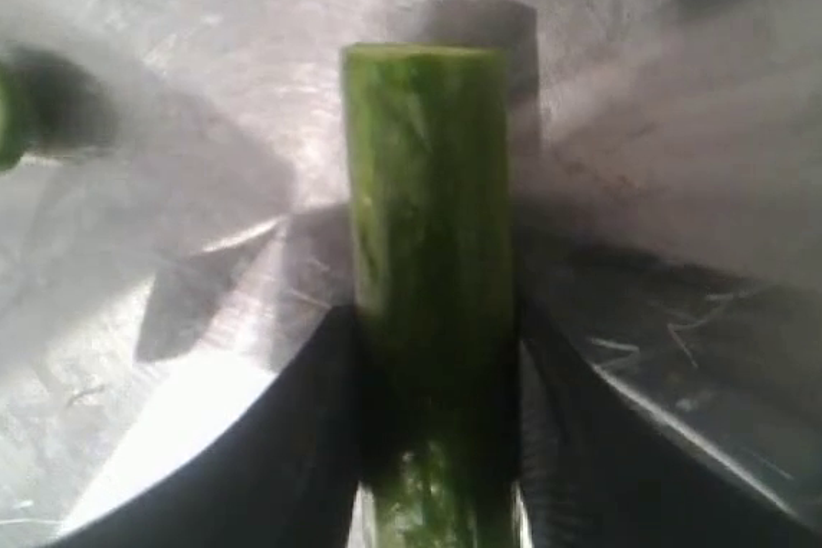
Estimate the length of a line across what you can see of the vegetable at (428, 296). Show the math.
Physical size ≈ 2.2 cm
Opposite edges: (356, 299), (511, 293)
Size in pixels = √((511 − 356)² + (299 − 293)²) = 155 px
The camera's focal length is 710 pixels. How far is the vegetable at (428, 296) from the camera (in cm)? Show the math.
Depth = focal length × physical size / size in pixels = 710 × 2.2 / 155 = 10.1 cm
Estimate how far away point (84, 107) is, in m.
0.12
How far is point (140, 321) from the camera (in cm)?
12.4
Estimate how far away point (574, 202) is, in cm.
11.6
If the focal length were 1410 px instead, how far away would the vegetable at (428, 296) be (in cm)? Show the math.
Depth = focal length × physical size / size in pixels = 1410 × 2.2 / 155 = 20.0 cm
